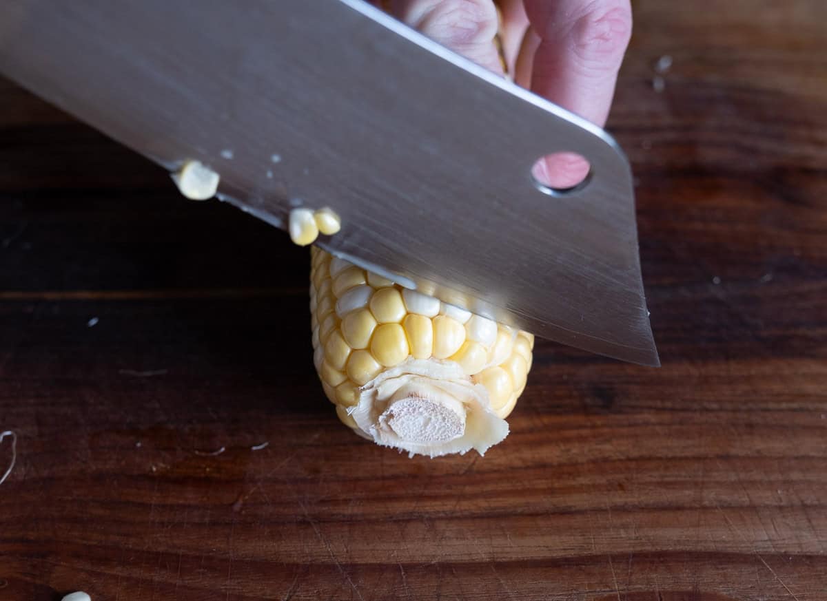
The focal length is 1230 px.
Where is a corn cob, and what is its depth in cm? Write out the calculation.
Location: (413, 363)
Edges: (310, 303), (507, 423)
Size in pixels = √((507 − 310)² + (423 − 303)²) = 231 px
Physical size ≈ 5.2 cm
Depth = focal length × physical size / size in pixels = 1230 × 5.2 / 231 = 27.7 cm
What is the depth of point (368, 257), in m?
0.270
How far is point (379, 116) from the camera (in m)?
0.242
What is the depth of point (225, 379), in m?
0.304
